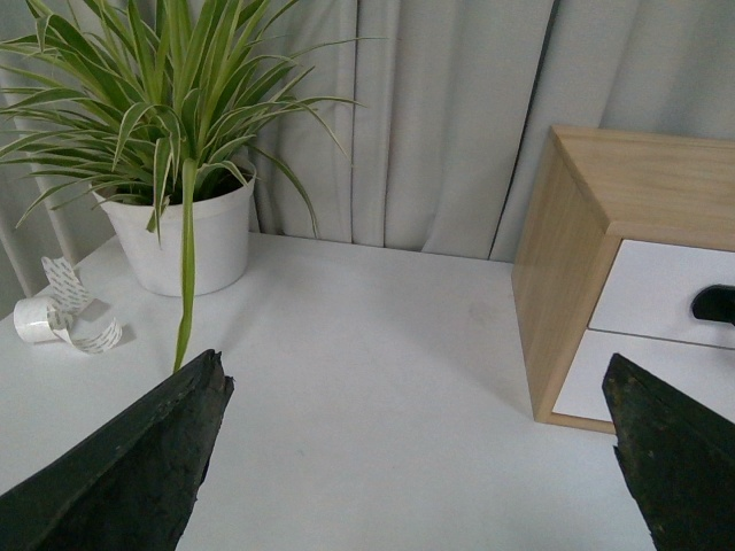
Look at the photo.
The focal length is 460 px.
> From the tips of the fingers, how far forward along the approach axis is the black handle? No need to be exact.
0.19 meters
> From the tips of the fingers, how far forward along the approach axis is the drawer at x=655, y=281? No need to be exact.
0.20 meters
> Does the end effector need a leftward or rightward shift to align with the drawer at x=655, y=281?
Right
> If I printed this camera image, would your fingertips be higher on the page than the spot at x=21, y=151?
No
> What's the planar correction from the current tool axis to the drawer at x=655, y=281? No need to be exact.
0.20 meters to the right, 0.10 meters down
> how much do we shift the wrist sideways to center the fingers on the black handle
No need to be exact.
0.24 meters to the right
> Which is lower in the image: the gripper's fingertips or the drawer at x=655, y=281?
The gripper's fingertips
